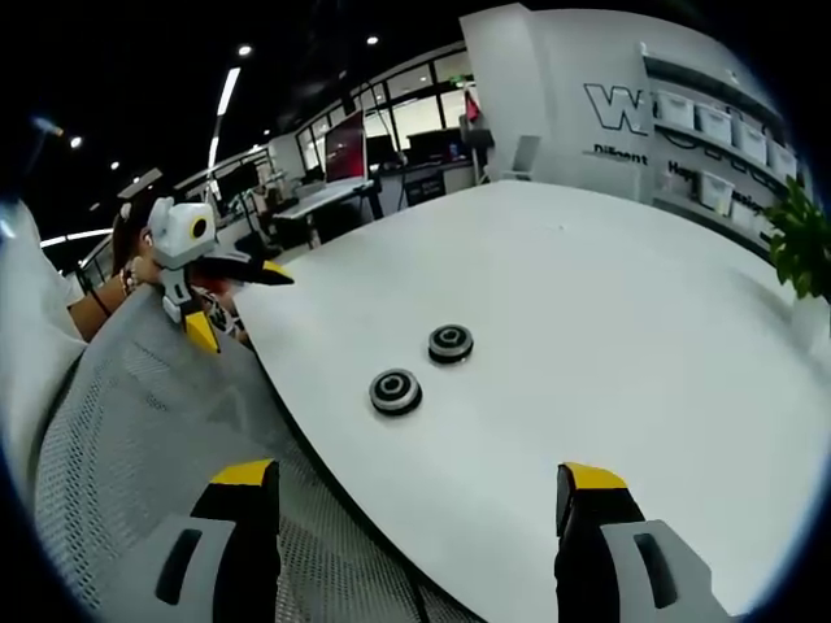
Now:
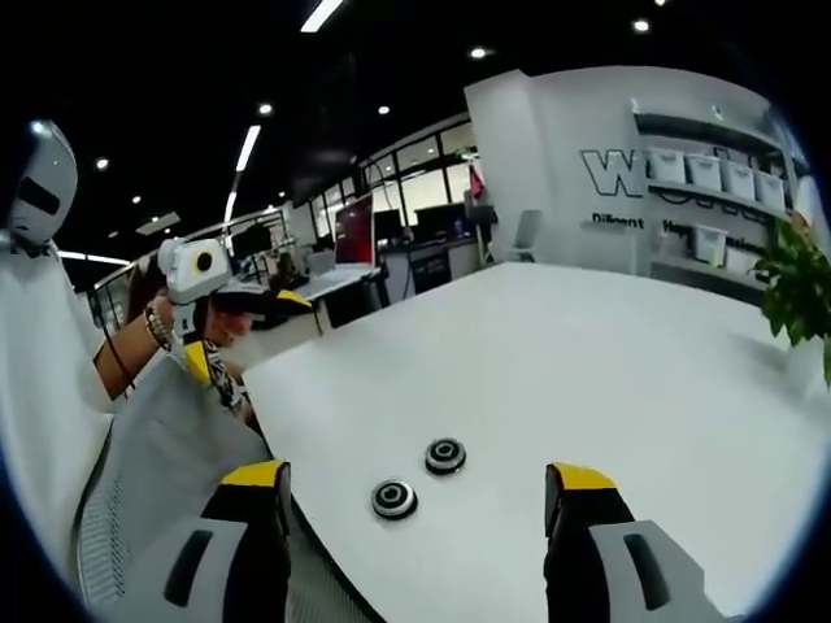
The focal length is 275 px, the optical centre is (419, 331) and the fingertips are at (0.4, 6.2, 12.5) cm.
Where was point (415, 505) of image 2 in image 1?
[418, 398]
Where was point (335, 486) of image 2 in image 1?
[330, 386]
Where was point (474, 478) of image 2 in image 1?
[483, 368]
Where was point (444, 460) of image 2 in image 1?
[450, 346]
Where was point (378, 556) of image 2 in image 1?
[379, 460]
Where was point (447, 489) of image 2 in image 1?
[453, 381]
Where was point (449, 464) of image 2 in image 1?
[455, 351]
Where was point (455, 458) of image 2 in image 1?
[461, 345]
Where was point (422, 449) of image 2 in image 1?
[425, 337]
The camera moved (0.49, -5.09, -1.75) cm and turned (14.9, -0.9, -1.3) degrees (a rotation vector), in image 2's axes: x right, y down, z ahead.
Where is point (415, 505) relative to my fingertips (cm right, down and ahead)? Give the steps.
Same point in image 1: (418, 398)
Lens distortion: too large to triangulate
Estimated depth ~ 22.5 cm
Right of the camera ~ -0.4 cm
Down from the camera ~ 16.7 cm
Offset = (right, down, depth) - fingertips = (-0.4, 16.7, 22.5) - (0.4, 6.2, 12.5) = (-0.8, 10.5, 10.0) cm
If I closed now, would that point be between the fingertips? no
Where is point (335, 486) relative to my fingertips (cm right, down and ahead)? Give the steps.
Same point in image 1: (330, 386)
Lens distortion: too large to triangulate
Estimated depth ~ 26.2 cm
Right of the camera ~ -9.3 cm
Down from the camera ~ 17.2 cm
Offset = (right, down, depth) - fingertips = (-9.3, 17.2, 26.2) - (0.4, 6.2, 12.5) = (-9.7, 11.0, 13.7) cm
If I closed now, would that point be between the fingertips? no
